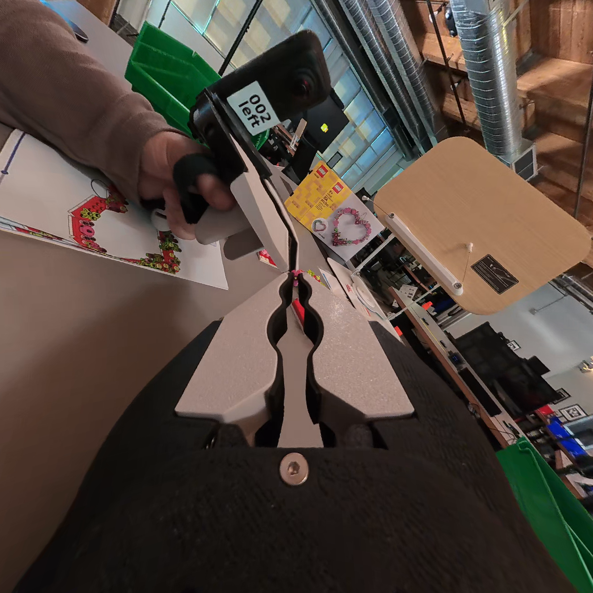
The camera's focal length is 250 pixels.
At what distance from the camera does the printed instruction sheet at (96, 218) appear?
The camera is separated from the printed instruction sheet at (96, 218) by 198 millimeters.
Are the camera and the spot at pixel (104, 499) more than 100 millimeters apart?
nope
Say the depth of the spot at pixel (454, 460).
The spot at pixel (454, 460) has a depth from the camera of 55 millimeters.
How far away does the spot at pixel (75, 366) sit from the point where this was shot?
Measured from the camera, the spot at pixel (75, 366) is 130 millimeters away.
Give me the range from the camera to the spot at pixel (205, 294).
The scene depth at the spot at pixel (205, 294) is 232 millimeters.
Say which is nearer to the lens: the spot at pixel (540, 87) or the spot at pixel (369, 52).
From the camera's viewpoint, the closer of the spot at pixel (540, 87) and the spot at pixel (369, 52) is the spot at pixel (540, 87).
